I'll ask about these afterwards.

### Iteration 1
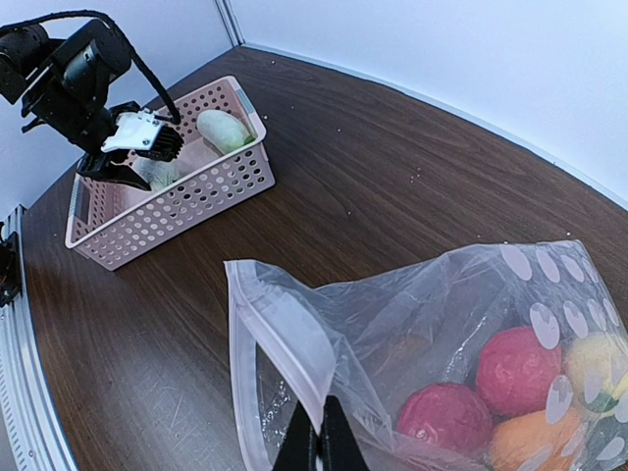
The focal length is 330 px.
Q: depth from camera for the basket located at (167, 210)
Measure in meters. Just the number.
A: 0.374
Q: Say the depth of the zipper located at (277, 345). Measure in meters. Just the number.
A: 0.090
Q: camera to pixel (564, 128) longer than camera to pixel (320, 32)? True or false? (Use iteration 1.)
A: False

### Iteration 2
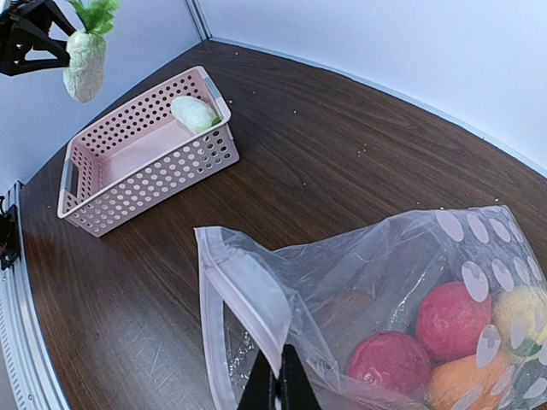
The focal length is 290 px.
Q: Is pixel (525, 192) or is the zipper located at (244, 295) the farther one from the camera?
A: pixel (525, 192)

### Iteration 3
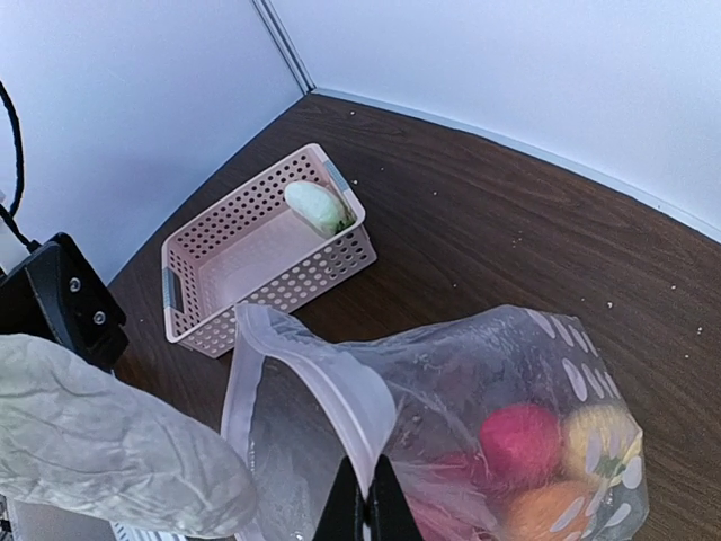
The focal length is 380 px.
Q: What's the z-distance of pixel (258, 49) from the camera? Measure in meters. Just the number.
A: 0.763
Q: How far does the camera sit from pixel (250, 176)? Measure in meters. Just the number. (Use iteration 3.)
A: 0.719

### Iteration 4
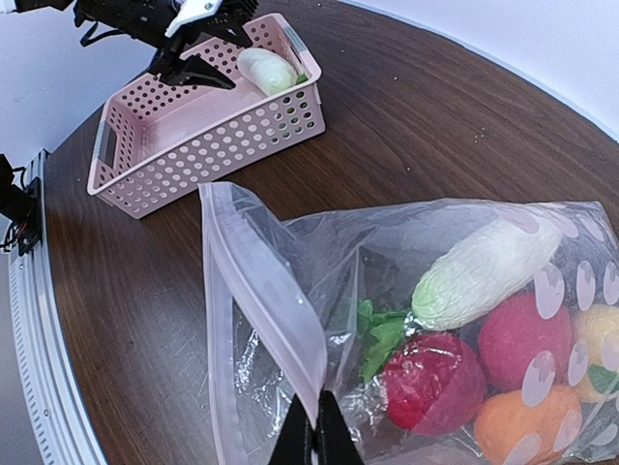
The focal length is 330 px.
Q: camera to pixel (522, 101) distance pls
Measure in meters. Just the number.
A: 0.336
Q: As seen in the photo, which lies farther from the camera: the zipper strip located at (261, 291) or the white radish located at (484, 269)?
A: white radish
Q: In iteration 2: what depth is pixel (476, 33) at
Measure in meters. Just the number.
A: 0.286
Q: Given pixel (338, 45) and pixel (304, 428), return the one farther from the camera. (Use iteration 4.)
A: pixel (338, 45)
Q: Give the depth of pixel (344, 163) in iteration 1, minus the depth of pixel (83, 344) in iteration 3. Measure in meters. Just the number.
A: 0.317
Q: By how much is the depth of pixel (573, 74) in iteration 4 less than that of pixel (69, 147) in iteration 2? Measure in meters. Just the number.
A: 0.131
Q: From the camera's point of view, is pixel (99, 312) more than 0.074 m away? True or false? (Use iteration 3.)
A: True
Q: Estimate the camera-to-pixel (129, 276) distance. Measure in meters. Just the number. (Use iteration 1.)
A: 0.397
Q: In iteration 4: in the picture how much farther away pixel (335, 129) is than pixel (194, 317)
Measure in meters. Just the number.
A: 0.067
